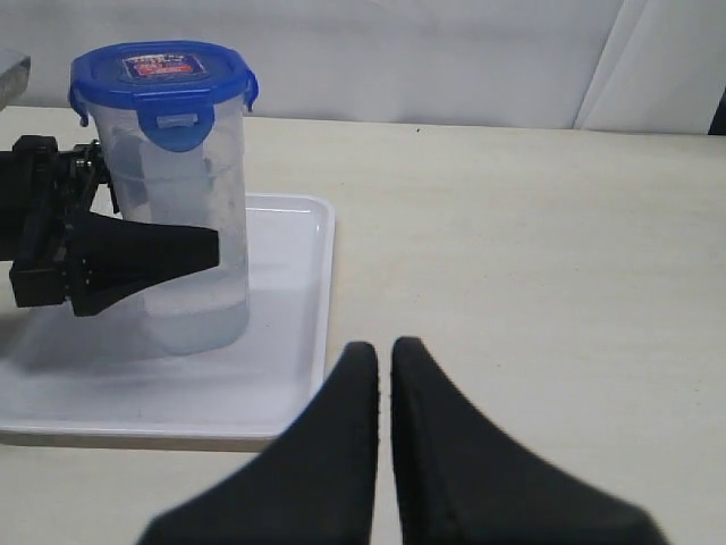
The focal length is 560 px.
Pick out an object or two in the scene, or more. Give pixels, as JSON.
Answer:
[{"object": "clear container", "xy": [195, 191]}]

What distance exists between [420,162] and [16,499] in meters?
0.453

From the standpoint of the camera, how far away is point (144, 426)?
0.995ft

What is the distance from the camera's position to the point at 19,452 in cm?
29.4

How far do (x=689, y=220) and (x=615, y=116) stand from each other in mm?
190

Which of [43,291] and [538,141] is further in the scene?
[538,141]

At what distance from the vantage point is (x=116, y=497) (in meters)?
0.276

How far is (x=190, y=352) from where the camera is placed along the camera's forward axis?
1.164 feet

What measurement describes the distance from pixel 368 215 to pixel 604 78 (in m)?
0.339

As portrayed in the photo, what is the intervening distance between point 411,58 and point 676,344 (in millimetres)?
402

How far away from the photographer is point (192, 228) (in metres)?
0.286

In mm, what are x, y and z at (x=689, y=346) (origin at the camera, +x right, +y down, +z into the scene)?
(224, 66, 386)

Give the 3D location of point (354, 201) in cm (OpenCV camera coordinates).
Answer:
(-0.7, -4.6, 52.3)

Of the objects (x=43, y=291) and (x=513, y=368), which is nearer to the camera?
(x=43, y=291)

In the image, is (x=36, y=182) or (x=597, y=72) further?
(x=597, y=72)

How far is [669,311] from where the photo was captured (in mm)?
415

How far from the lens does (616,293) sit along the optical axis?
0.429m

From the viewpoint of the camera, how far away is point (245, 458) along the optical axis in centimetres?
29.8
